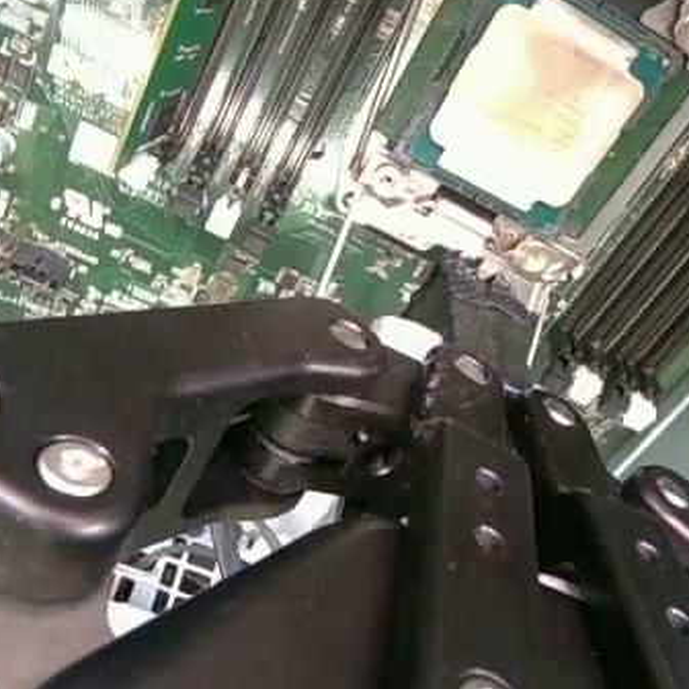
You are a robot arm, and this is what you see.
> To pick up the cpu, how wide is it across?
Roughly 0.044 m
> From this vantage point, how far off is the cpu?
Roughly 0.198 m
